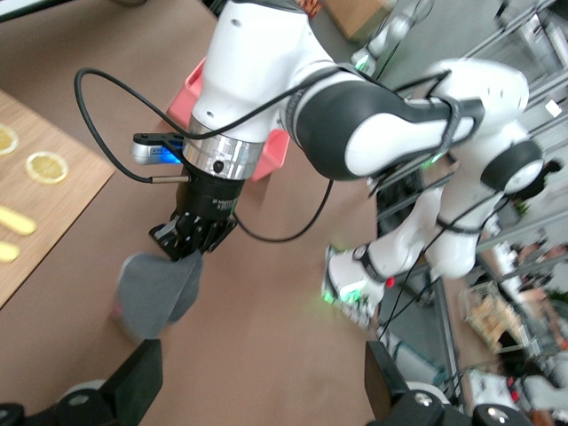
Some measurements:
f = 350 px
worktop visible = Yes.
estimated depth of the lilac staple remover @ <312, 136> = No lilac staple remover visible.
